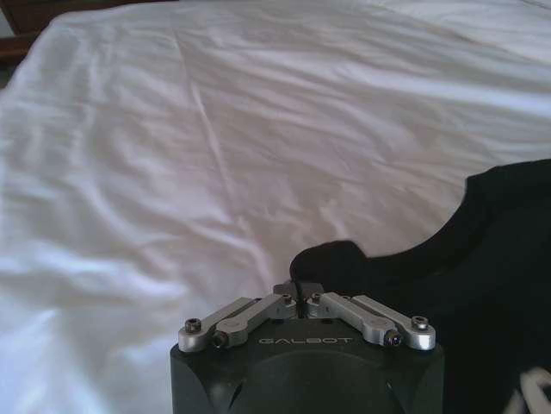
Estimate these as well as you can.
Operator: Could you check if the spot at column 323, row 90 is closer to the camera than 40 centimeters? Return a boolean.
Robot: False
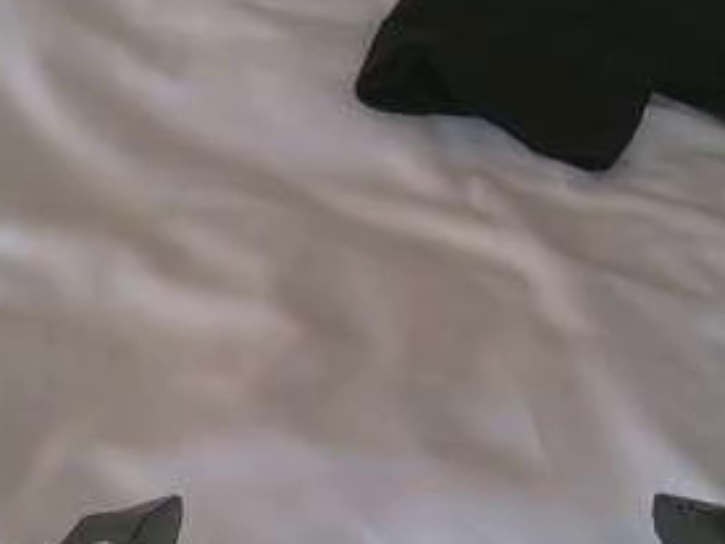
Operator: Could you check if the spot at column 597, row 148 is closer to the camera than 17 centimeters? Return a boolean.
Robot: False
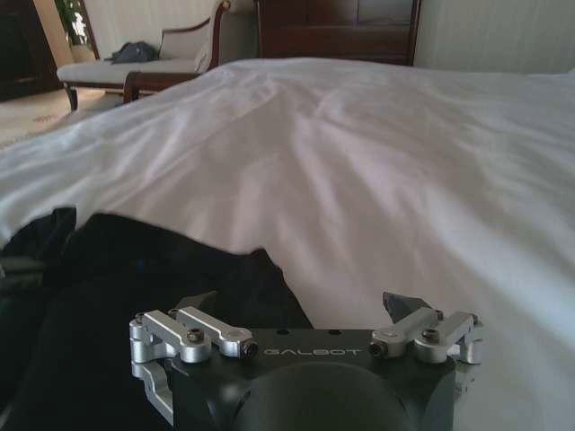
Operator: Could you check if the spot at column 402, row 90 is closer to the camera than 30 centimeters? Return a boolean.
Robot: False
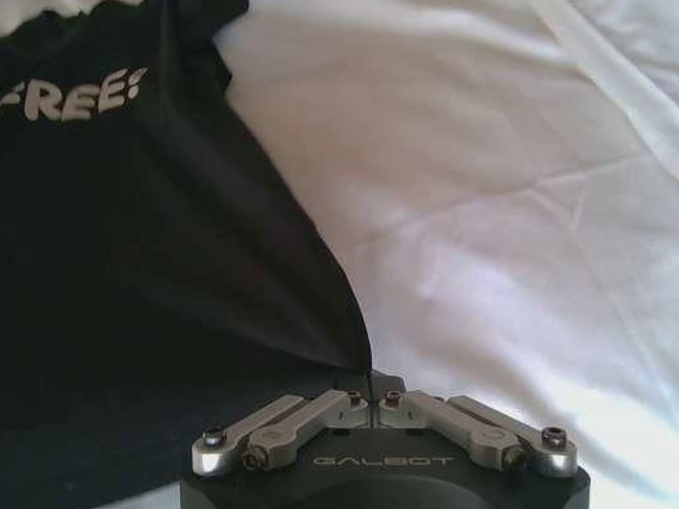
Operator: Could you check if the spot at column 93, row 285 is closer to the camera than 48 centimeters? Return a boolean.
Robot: True
